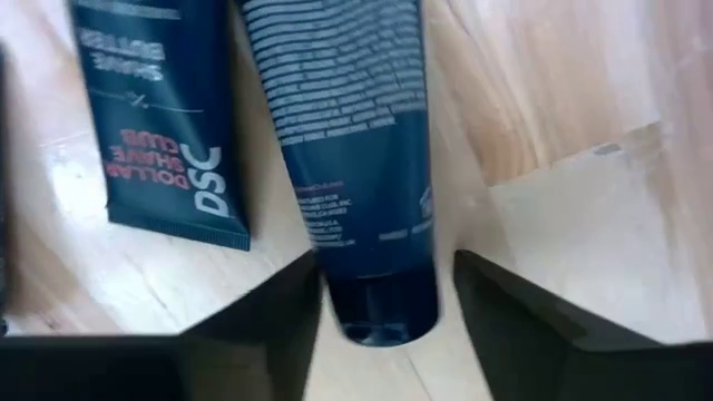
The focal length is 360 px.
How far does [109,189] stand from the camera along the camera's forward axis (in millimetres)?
105

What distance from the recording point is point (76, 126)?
0.11 meters

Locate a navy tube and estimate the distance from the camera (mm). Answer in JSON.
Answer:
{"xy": [351, 145], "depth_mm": 81}

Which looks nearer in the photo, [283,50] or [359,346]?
[283,50]

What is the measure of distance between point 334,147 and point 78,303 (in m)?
0.12

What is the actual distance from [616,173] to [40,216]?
177 millimetres

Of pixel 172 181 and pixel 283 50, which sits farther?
pixel 172 181

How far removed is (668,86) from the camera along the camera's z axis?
0.09 metres

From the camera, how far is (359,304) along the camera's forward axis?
0.09m

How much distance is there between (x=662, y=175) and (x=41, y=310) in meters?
0.21

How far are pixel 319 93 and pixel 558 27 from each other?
0.188 ft

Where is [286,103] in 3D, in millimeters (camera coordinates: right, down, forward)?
(-15, -22, 80)

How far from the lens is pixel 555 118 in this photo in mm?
90

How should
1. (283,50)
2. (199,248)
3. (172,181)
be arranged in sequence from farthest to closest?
(199,248)
(172,181)
(283,50)

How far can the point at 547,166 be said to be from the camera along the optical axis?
95 mm

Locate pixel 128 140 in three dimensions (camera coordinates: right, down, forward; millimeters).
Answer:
(-59, -16, 94)

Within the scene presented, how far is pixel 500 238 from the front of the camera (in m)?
0.10

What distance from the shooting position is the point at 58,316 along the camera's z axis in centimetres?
13.8
